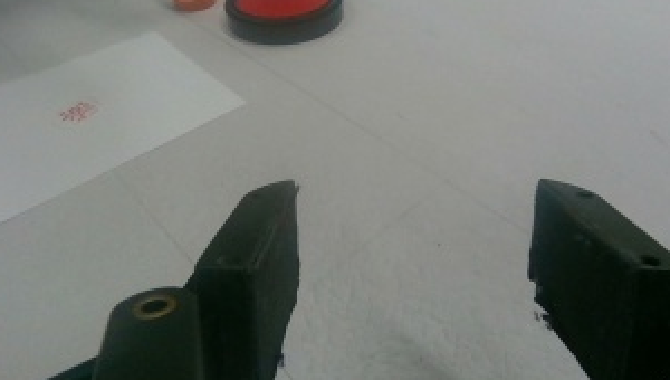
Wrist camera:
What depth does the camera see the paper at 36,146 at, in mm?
224 mm

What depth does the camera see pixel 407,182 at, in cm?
19.0 cm

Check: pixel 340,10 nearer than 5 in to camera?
no

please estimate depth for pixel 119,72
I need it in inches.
10.4 in

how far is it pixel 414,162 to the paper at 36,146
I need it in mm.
167 mm

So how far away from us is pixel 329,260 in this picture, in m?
0.167 m

